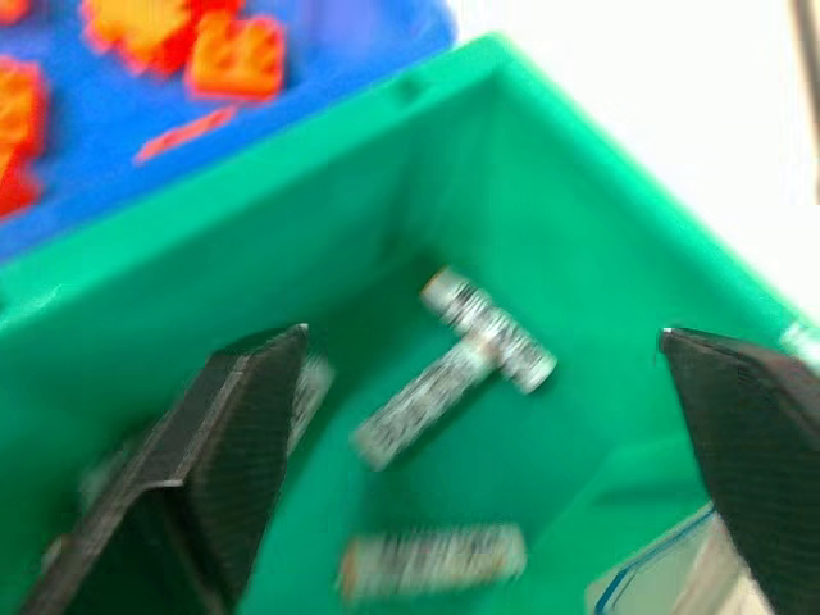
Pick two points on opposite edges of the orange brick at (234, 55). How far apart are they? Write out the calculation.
True span ≈ 3.3 cm
Edges: (194, 51), (283, 62)
Span in the image = √((283 - 194)² + (62 - 51)²) = 90 px
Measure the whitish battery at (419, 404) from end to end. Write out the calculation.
True span ≈ 5.5 cm
Edges: (363, 454), (486, 346)
Span in the image = √((486 - 363)² + (454 - 346)²) = 164 px
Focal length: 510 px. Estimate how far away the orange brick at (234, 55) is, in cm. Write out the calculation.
Distance from the camera = focal length · true span / span in the image = 510 · 3.3 / 90 = 18.7 cm
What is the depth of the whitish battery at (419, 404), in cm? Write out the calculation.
Distance from the camera = focal length · true span / span in the image = 510 · 5.5 / 164 = 17.1 cm
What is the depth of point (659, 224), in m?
0.117
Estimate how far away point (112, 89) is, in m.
0.187
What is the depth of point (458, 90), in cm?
11.7
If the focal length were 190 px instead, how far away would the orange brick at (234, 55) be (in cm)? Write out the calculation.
Distance from the camera = focal length · true span / span in the image = 190 · 3.3 / 90 = 7.0 cm
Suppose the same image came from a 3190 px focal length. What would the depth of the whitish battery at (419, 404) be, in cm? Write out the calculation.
Distance from the camera = focal length · true span / span in the image = 3190 · 5.5 / 164 = 107.0 cm
